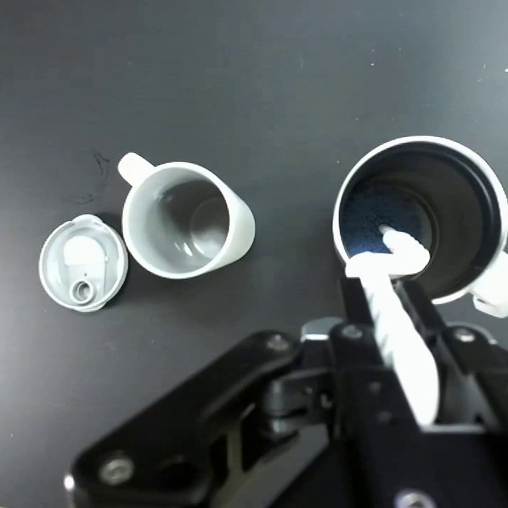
From the image, the width of the small round lid at pixel (82, 252) is estimated at 8.9cm.
The small round lid at pixel (82, 252) is at a depth of 51.0cm.
The real-world distance between the cup at pixel (189, 226) and the small round lid at pixel (82, 252) is approximately 11.1cm.
